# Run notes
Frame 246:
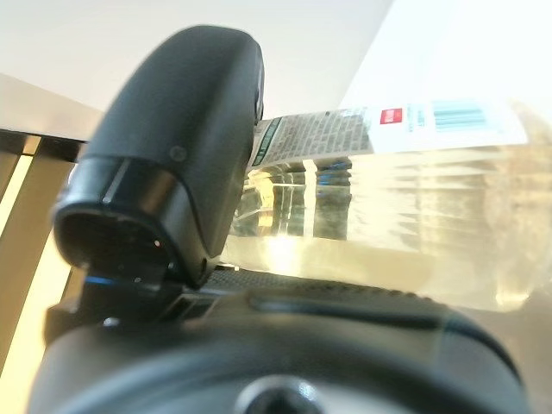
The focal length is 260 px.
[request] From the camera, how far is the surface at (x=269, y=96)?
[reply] about 38.8cm
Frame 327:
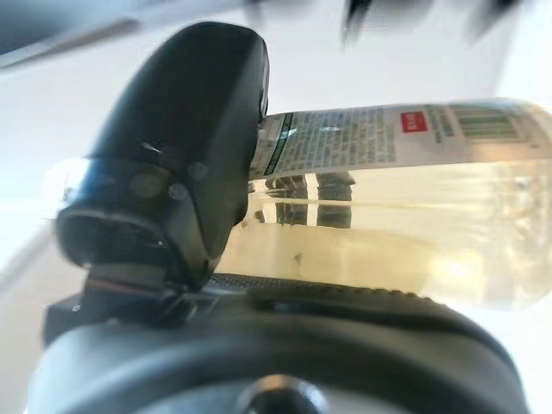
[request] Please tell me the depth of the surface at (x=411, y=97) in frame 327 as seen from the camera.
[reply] about 27.2cm
